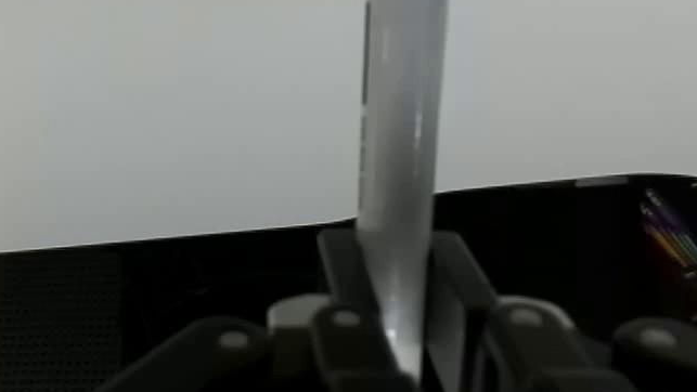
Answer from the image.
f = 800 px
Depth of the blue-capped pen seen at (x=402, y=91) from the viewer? 15.0 cm
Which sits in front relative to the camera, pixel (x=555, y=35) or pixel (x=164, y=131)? pixel (x=555, y=35)
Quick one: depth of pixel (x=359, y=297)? 13.9 cm
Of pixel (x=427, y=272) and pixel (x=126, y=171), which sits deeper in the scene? pixel (x=126, y=171)
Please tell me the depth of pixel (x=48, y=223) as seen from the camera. 53.5 cm
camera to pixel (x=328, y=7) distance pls 35.4 cm
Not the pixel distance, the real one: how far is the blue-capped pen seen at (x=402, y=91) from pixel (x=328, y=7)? 21.5 cm
